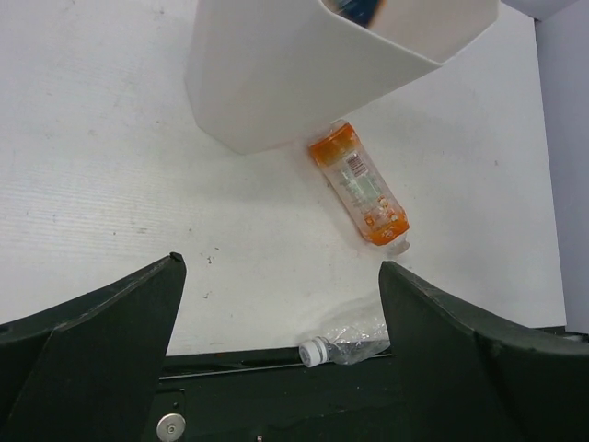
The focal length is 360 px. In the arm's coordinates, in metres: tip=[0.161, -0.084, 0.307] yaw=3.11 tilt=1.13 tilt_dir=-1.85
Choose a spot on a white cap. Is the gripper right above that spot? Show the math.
White cap: pixel (314, 354)
Spot straight below the gripper: (172, 281)
Gap right in the image ≈ 0.161 m
Gap up in the image ≈ -0.083 m
Image right, in the arm's axes = (cos(yaw), sin(yaw)) = (cos(3.11), sin(3.11)) = (-1.000, 0.032)
Image up, in the arm's axes = (-sin(yaw), cos(yaw)) = (-0.032, -1.000)
Move = gap right · image right + gap up · image up = 0.161 · (-1.000, 0.032) + (-0.083) · (-0.032, -1.000) = (-0.158, 0.088) m
Goal = tip + move = (0.161, -0.084) + (-0.158, 0.088) = (0.003, 0.004) m
Length of the move = √((-0.158)² + 0.088²) = 0.181 m
Lined up (within 0.02 m)? 0.181 ≥ 0.02, so no
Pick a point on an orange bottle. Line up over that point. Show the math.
Orange bottle: pixel (338, 152)
Spot straight below the gripper: (172, 281)
Gap right in the image ≈ 0.186 m
Gap up in the image ≈ 0.168 m
Image right, in the arm's axes = (cos(yaw), sin(yaw)) = (cos(3.11), sin(3.11)) = (-1.000, 0.032)
Image up, in the arm's axes = (-sin(yaw), cos(yaw)) = (-0.032, -1.000)
Move = gap right · image right + gap up · image up = 0.186 · (-1.000, 0.032) + 0.168 · (-0.032, -1.000) = (-0.191, -0.162) m
Goal = tip + move = (0.161, -0.084) + (-0.191, -0.162) = (-0.030, -0.246) m
Length of the move = √((-0.191)² + (-0.162)²) = 0.250 m
Lined up before moving (within 0.02 m)? 0.250 ≥ 0.02, so no
